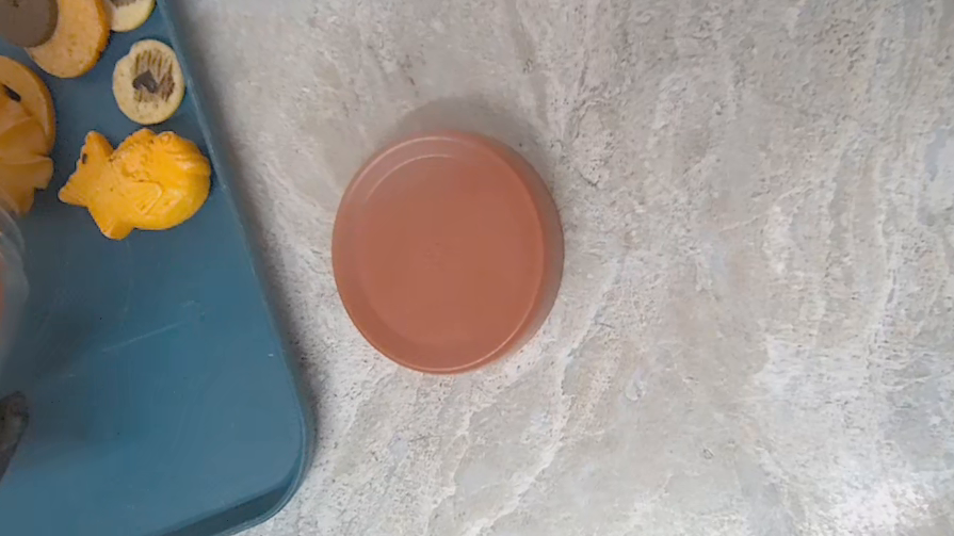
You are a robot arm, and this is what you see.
The round red-brown lid @ (x=448, y=250) measures 8.6 cm across.
From where the picture was taken, the tray @ (x=155, y=386) is about 30.0 cm away.
In this image, the depth of the round red-brown lid @ (x=448, y=250) is roughly 25.7 cm.
